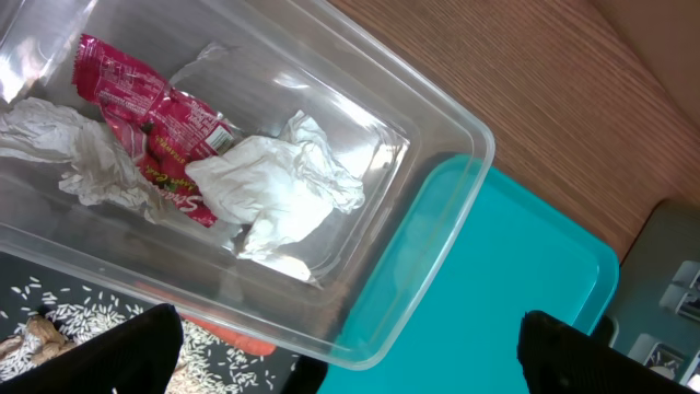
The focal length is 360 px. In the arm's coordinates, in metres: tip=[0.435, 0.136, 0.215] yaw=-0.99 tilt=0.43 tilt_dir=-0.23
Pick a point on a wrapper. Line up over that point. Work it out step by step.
Wrapper: at (153, 120)
Going straight down, the gripper lands at: (274, 205)
Gap right in the picture ≈ -0.079 m
Gap up in the picture ≈ 0.060 m
Picture right, in the arm's axes = (cos(yaw), sin(yaw)) = (cos(-0.99), sin(-0.99)) = (0.549, -0.836)
Picture up, in the arm's axes = (-sin(yaw), cos(yaw)) = (0.836, 0.549)
Move = gap right × picture right + gap up × picture up = -0.079 × (0.549, -0.836) + 0.060 × (0.836, 0.549) = (0.007, 0.099) m
Goal = tip + move = (0.435, 0.136) + (0.007, 0.099) = (0.442, 0.235) m
Length of the move = √(0.007² + 0.099²) = 0.099 m
Lined up before moving (within 0.02 m)? 0.099 ≥ 0.02, so no
